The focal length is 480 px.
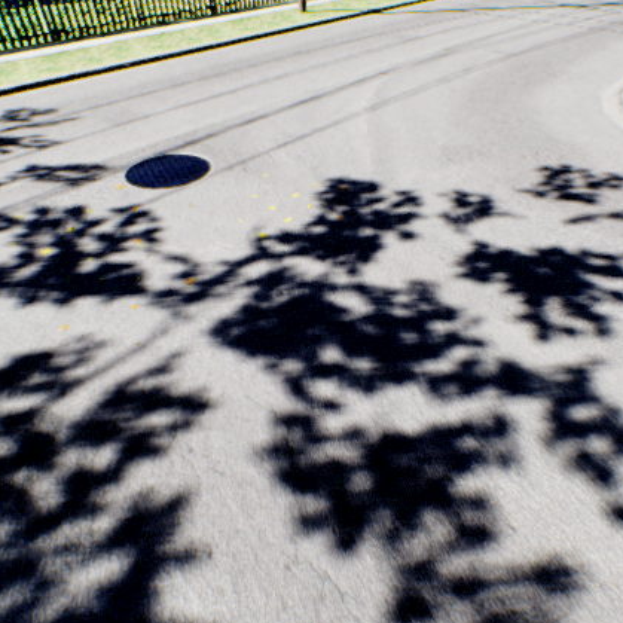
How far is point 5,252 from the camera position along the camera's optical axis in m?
5.13

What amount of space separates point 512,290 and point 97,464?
364cm

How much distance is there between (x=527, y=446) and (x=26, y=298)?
442 cm

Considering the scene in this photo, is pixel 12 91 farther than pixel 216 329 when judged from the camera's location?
Yes

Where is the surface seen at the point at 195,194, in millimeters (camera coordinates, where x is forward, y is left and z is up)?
(5988, 1442, 1475)

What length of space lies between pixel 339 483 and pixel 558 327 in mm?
2330

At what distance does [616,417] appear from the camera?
10.7ft

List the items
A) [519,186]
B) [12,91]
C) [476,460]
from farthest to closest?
1. [12,91]
2. [519,186]
3. [476,460]

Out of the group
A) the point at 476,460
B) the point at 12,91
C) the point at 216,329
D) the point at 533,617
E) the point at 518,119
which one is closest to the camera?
the point at 533,617

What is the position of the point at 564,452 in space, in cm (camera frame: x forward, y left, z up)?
(308, -167, -93)

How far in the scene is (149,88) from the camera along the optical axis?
9.48 m

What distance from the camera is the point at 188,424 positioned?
338 centimetres

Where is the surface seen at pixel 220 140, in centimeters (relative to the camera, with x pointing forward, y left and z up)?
(730, 138, 263)

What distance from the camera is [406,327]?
4012 millimetres

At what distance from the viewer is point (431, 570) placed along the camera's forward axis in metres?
2.60

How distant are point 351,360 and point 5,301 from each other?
10.7ft

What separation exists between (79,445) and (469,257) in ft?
12.3

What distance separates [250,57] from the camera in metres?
11.2

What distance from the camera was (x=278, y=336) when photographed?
400 centimetres

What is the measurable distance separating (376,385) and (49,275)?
11.2 feet

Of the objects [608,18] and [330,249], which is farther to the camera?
[608,18]

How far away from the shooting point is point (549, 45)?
1137cm

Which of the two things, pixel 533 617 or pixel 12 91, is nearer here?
pixel 533 617
